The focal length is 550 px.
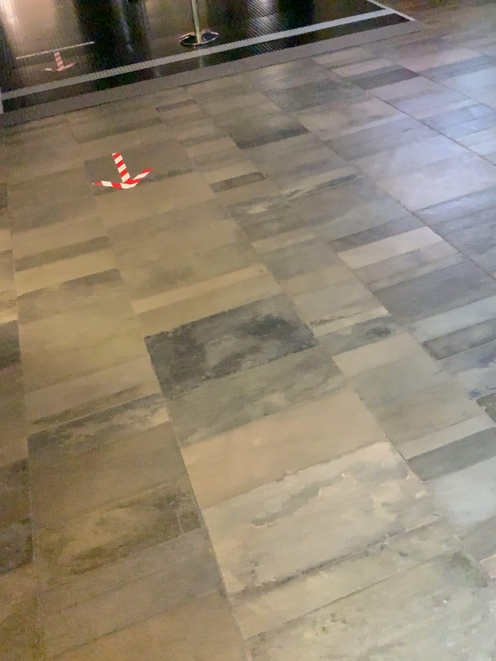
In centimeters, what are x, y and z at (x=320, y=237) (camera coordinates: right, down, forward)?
(34, -39, 251)

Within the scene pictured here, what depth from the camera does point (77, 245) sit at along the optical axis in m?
2.69

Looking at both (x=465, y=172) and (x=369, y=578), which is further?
(x=465, y=172)

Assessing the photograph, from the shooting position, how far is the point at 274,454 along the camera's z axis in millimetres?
1662

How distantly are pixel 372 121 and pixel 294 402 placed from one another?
7.57 ft

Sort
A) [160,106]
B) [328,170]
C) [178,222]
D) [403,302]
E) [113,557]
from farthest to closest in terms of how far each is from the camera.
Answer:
[160,106]
[328,170]
[178,222]
[403,302]
[113,557]

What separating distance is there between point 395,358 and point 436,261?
0.61 meters

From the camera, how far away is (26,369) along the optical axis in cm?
207

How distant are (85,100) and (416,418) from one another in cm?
377

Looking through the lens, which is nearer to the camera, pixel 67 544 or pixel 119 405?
pixel 67 544

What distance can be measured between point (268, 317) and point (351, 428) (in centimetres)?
61

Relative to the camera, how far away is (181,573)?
1.42m

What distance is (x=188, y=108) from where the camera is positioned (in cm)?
395

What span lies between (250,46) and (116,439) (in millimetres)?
4176

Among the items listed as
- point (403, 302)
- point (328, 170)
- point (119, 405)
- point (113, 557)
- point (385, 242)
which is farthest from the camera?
point (328, 170)

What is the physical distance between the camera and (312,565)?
54.8 inches

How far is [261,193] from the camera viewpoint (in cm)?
288

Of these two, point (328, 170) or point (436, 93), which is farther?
point (436, 93)

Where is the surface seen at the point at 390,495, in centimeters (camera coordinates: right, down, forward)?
(40, 48, 152)

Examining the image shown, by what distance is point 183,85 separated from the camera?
14.2ft

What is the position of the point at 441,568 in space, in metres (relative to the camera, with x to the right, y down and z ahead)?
(0.48, 0.60, 1.35)

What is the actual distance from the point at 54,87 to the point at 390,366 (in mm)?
3947

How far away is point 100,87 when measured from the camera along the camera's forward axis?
4.47 m
